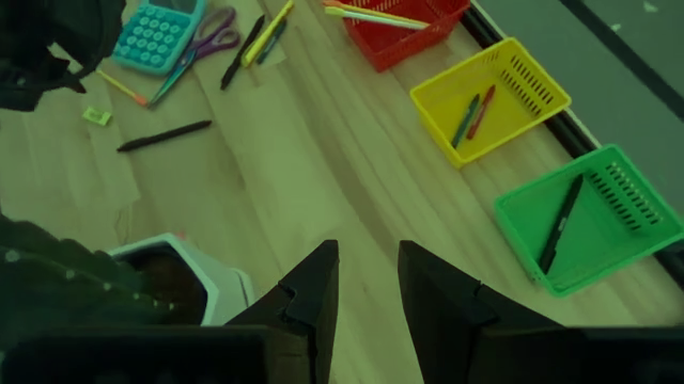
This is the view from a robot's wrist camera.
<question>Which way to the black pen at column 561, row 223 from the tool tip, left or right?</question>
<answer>right</answer>
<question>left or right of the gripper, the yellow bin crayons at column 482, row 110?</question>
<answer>right</answer>
